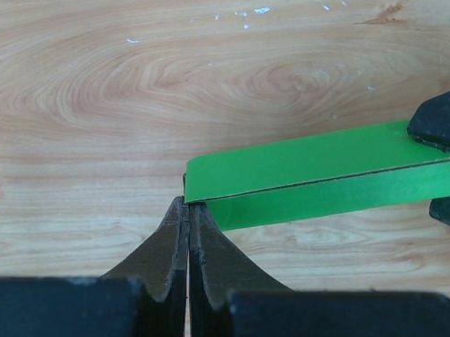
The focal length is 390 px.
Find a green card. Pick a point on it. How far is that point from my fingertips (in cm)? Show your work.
Where the fingertips would meet: at (188, 206), depth ~ 14.9 cm
Green card: at (361, 168), depth ~ 12.9 cm
Ahead = object depth - fingertip depth = 12.9 - 14.9 = -2.0 cm
Right of the fingertips ~ 5.8 cm
Down from the fingertips ~ -1.5 cm
Distance = sqrt(ahead**2 + right**2 + down**2) = sqrt((-2.0)**2 + 5.8**2 + (-1.5)**2) = 6.3 cm
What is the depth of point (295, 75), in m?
0.229
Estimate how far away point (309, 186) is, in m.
0.133
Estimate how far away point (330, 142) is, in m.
0.141
